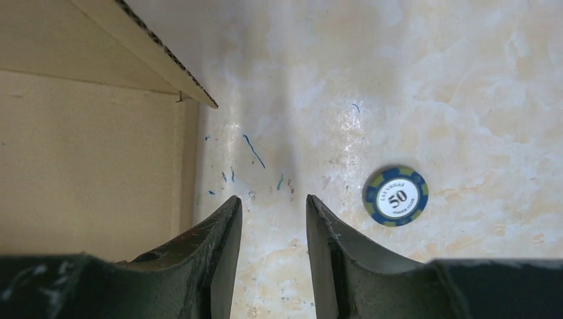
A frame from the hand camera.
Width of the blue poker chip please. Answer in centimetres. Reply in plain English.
About 4.0cm, judging by the image.
